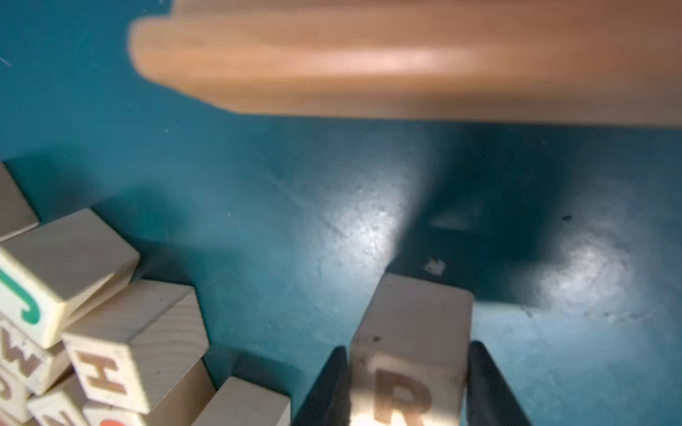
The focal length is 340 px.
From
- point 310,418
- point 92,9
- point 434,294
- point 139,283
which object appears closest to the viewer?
point 310,418

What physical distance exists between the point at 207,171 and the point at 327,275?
5.4 cm

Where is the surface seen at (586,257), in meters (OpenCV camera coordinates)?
(0.070, 0.012, 0.088)

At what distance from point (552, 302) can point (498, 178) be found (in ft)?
0.132

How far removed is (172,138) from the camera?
0.131 m

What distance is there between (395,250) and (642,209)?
7.0 centimetres

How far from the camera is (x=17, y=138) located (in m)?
0.162

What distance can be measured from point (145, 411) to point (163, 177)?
79 millimetres

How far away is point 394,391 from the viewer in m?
0.085

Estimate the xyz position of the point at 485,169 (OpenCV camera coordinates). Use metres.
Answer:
(0.041, -0.012, 0.091)

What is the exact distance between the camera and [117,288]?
0.158 m

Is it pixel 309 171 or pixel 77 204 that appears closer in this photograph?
pixel 309 171

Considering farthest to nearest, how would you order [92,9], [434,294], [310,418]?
[92,9] → [434,294] → [310,418]

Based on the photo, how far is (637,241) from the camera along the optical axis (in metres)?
0.081

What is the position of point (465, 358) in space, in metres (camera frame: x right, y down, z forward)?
(0.030, 0.032, 0.081)

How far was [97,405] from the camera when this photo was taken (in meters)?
0.157

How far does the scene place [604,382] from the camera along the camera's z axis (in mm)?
100

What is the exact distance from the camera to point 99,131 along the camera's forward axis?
143mm

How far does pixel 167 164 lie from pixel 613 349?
15.9 centimetres

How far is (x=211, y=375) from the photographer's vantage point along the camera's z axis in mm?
173

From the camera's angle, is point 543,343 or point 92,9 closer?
point 543,343

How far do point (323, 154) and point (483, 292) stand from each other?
65 millimetres

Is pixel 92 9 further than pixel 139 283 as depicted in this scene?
No
